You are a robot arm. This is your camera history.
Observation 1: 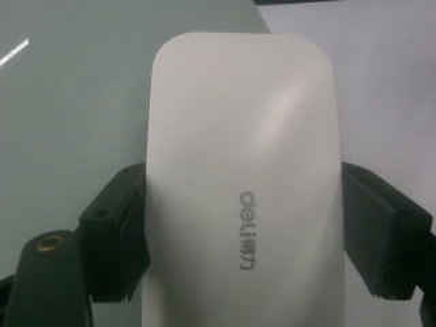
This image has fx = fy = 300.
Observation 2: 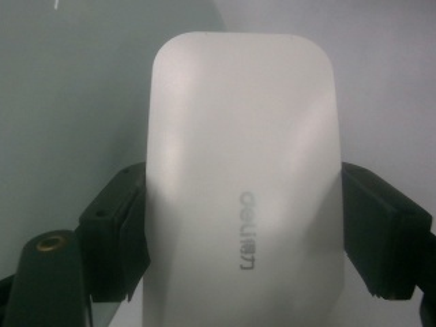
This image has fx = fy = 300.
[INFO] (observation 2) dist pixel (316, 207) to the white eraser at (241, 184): 23 millimeters
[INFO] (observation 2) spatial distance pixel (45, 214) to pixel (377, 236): 124 millimeters
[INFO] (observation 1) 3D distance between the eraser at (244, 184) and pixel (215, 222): 14 millimeters
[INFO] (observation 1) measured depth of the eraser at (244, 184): 86 millimeters
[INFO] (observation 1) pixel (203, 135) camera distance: 88 millimeters
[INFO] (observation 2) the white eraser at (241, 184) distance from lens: 85 millimeters
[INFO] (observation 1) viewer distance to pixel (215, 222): 85 millimeters
